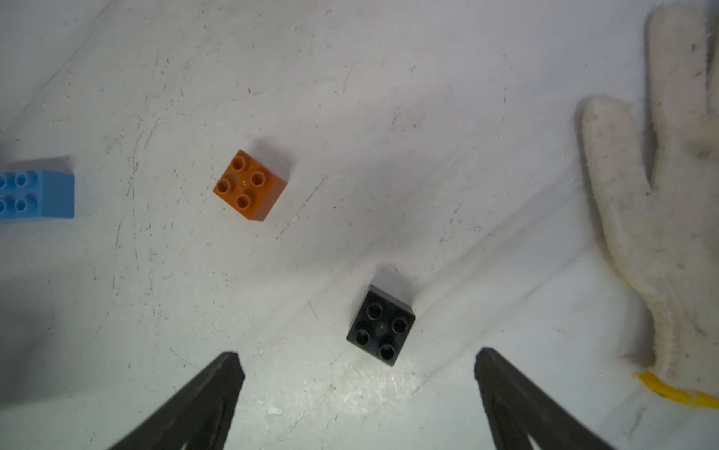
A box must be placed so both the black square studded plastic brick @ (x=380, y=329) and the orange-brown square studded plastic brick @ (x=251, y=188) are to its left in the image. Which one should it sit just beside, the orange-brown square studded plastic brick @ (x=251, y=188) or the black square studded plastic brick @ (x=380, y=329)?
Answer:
the black square studded plastic brick
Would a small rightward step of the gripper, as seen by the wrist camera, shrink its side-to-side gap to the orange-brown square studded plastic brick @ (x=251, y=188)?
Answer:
no
